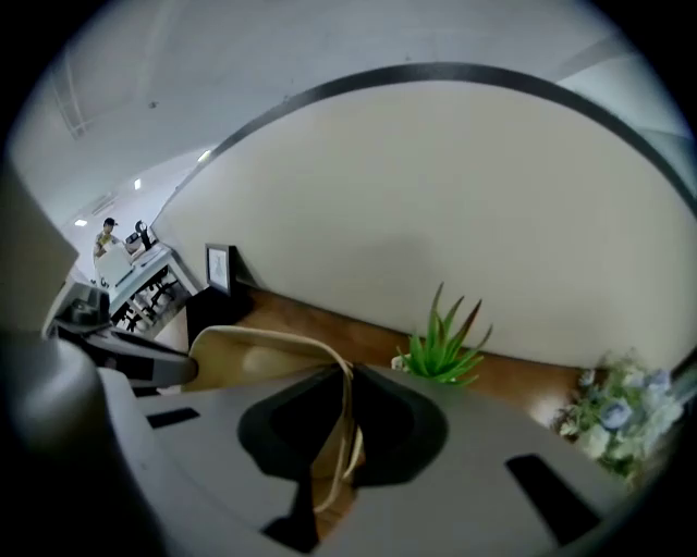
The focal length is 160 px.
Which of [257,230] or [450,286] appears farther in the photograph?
[257,230]

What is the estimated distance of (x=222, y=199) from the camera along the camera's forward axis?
0.218 m

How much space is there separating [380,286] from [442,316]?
0.078 m

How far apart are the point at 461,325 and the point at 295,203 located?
230 mm

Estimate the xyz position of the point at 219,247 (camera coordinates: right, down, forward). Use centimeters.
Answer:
(-28.6, -7.5, 30.2)

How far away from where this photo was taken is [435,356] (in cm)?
11.0

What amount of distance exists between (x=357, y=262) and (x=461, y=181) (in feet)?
0.397

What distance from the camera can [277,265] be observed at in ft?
0.838

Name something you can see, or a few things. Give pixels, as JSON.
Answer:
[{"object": "small green plant", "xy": [440, 344]}]

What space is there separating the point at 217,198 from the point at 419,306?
35.7cm

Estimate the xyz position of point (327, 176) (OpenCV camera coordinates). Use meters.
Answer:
(-0.020, -0.094, 0.132)

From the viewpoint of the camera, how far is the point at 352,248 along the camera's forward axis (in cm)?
16.9

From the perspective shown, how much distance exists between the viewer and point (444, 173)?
9.3cm

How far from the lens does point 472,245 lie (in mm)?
112

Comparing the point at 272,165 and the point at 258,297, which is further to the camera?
the point at 258,297

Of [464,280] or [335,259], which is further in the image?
[335,259]

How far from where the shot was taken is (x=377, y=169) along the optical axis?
111 millimetres

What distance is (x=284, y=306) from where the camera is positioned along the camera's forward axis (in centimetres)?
28.0
